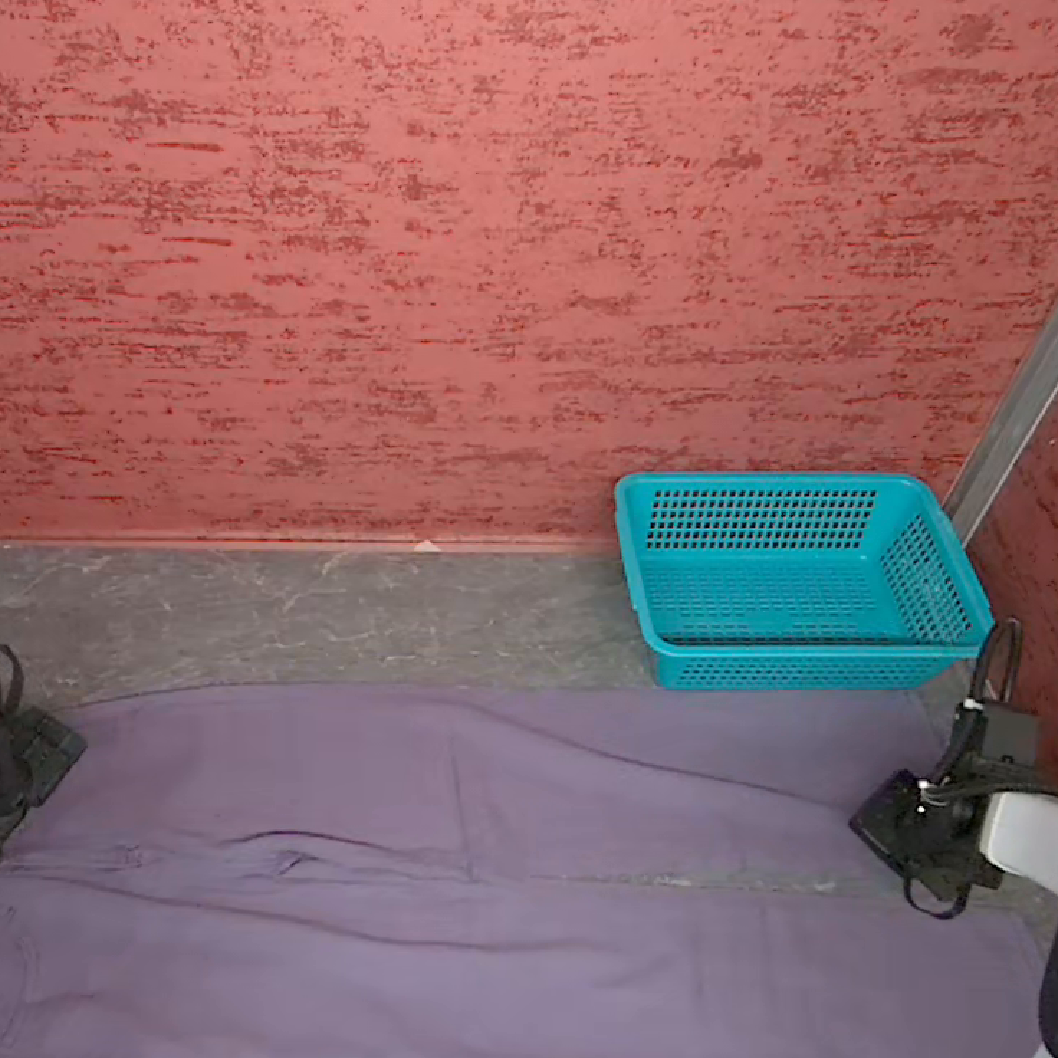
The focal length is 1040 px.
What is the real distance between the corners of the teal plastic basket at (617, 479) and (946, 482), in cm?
37.2
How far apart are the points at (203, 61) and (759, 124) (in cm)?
46.8
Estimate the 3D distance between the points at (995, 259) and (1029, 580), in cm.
34.0
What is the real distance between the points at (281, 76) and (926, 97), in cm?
53.9
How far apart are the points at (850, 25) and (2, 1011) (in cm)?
105.7
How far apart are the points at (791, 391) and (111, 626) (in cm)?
78.0
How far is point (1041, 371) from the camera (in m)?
1.059
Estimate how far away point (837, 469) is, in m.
1.180
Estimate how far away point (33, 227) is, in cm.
96.1
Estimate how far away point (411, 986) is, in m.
0.902
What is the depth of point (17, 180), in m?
0.923
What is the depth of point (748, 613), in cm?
117.7
